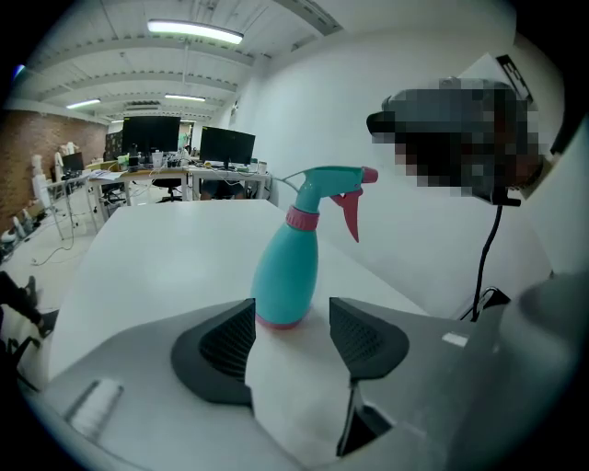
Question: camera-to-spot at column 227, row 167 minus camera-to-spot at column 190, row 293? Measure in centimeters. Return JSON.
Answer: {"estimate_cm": 123.9}

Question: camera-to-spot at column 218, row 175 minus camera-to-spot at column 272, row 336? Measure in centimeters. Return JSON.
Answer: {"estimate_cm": 111.8}

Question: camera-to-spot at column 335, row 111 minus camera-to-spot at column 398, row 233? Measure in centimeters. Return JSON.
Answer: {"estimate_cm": 14.2}

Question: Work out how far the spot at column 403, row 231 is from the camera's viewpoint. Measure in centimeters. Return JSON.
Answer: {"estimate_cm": 77.1}

